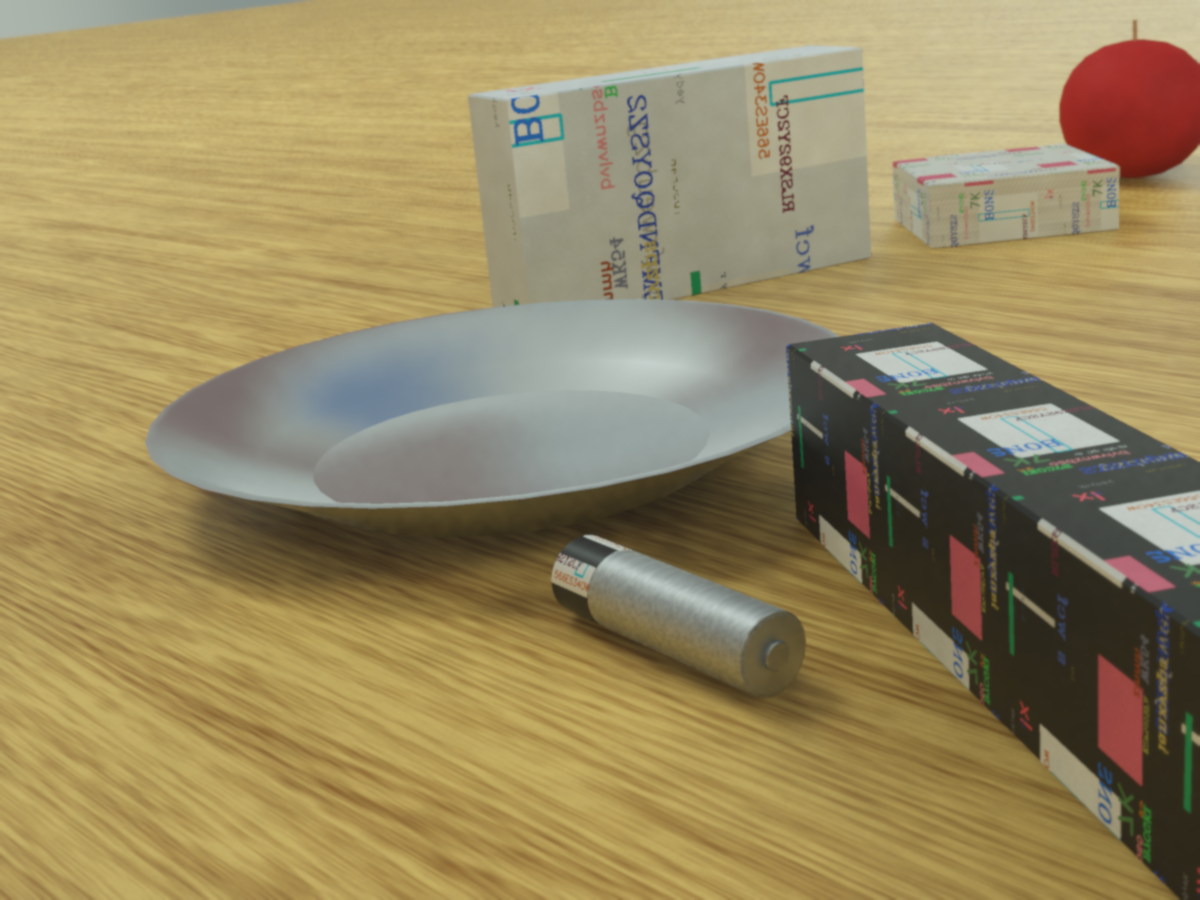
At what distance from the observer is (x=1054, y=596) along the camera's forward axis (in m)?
0.276

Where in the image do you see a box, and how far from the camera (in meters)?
(674,177), 0.659 meters

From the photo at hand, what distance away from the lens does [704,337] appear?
542 millimetres

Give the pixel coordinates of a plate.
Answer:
[490, 414]

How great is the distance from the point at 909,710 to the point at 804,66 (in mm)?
416

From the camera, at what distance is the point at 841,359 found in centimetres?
38.6

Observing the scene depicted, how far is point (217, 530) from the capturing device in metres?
0.455

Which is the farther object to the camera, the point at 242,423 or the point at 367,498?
the point at 242,423

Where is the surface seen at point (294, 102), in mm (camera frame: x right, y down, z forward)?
(-326, -371, 1729)

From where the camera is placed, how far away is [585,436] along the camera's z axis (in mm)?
493

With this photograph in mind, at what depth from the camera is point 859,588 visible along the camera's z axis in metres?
0.375

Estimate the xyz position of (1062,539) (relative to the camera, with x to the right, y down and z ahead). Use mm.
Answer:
(77, 15, 270)

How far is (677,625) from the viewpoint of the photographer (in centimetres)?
33.5

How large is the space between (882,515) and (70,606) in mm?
206

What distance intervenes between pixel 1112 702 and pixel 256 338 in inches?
19.04

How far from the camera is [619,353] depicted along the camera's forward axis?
1.814 feet

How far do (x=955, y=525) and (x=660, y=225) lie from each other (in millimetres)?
366

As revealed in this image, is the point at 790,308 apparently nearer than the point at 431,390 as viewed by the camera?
No

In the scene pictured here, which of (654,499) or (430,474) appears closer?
(654,499)
